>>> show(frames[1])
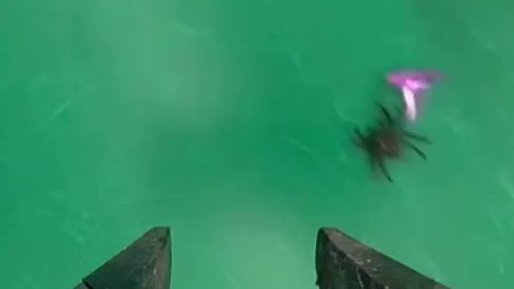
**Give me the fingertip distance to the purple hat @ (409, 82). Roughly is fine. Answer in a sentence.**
The fingertips are 5 inches from the purple hat @ (409, 82).

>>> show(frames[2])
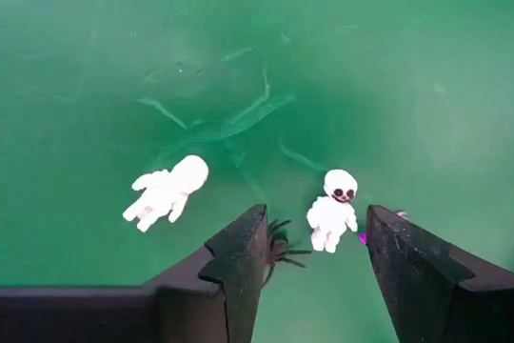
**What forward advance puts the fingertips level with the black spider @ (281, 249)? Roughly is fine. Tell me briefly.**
About 1 inch, forward only.

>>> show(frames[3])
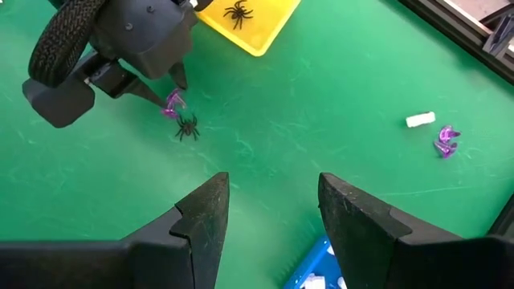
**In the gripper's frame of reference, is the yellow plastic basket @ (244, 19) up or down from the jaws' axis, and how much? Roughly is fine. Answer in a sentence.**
Moving 3 inches up aligns it.

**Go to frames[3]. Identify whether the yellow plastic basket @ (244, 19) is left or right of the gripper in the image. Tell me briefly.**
Easy: left.

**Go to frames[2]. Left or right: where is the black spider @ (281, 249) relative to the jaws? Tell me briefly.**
Easy: left.

